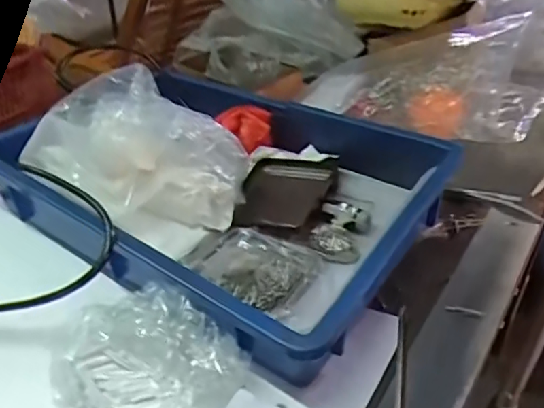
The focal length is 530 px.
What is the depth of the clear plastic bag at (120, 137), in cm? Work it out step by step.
Endpoints: (49, 111), (230, 224)
Physical span ≈ 21.0 cm
Span in pixels = sqrt((230 - 49)^2 + (224 - 111)^2) = 213 px
Depth = focal length * physical span / span in pixels = 530 * 21.0 / 213 = 52.3 cm
